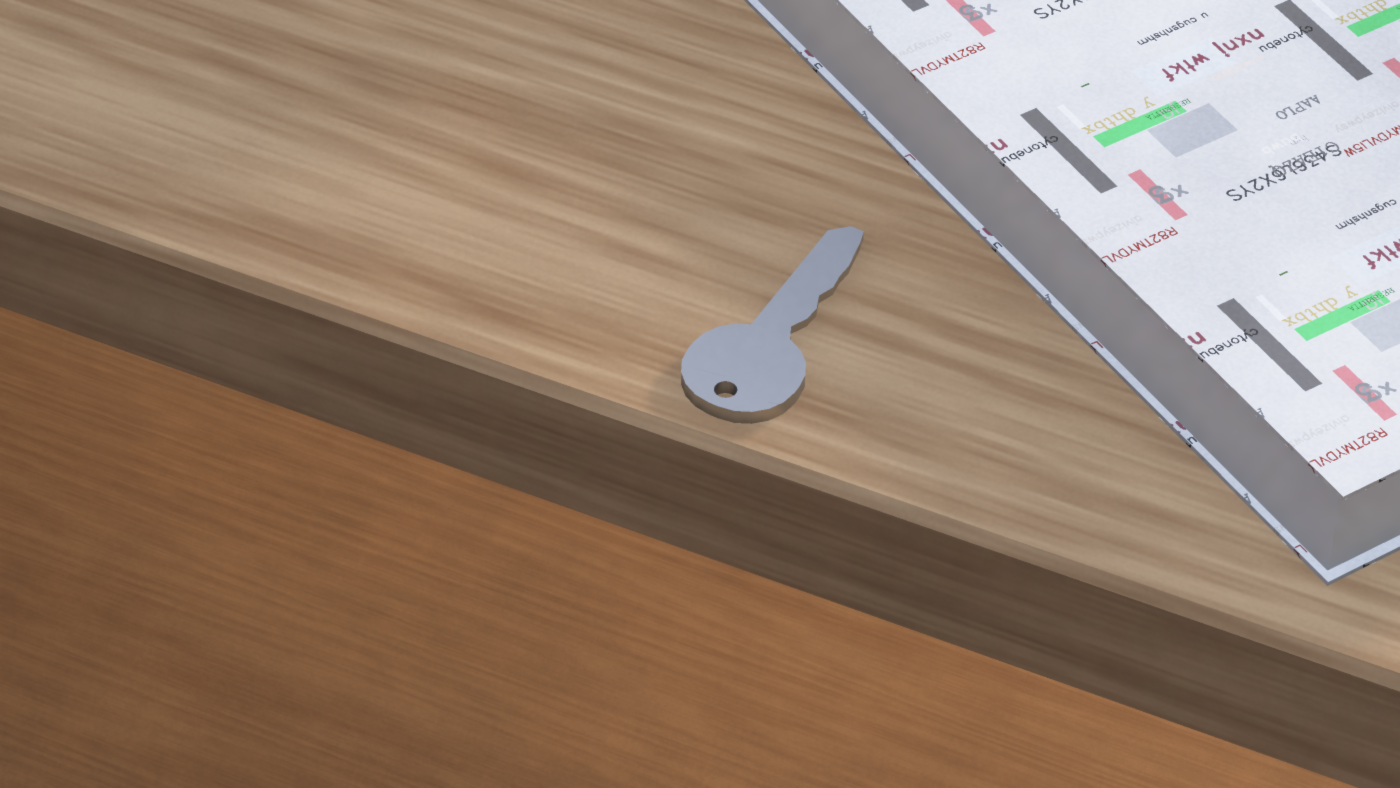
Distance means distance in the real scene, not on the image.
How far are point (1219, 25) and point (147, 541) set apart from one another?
3.395 feet

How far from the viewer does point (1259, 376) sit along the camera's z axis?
0.747 meters

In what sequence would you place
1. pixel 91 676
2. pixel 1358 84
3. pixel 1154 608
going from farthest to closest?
pixel 91 676 → pixel 1358 84 → pixel 1154 608

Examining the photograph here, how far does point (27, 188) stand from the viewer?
80.3cm

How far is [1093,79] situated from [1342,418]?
0.298 feet

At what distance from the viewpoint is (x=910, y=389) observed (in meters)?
0.773

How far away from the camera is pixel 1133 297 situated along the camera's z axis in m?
0.764

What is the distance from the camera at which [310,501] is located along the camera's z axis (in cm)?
180.6

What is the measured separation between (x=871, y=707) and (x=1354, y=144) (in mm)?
963

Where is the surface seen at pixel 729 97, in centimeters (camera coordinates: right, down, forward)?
(0.5, -5.4, 82.5)

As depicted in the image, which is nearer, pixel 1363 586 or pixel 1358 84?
pixel 1363 586

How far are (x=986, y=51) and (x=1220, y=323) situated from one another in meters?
0.077

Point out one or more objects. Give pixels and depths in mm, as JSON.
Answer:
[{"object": "key", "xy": [766, 343], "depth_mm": 776}]

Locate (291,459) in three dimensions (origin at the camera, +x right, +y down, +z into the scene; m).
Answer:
(-0.165, 0.026, 1.822)

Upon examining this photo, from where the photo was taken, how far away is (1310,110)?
0.794m

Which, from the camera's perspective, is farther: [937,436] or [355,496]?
[355,496]

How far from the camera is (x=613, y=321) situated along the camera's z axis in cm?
78.3

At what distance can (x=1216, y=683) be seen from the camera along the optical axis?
747 mm
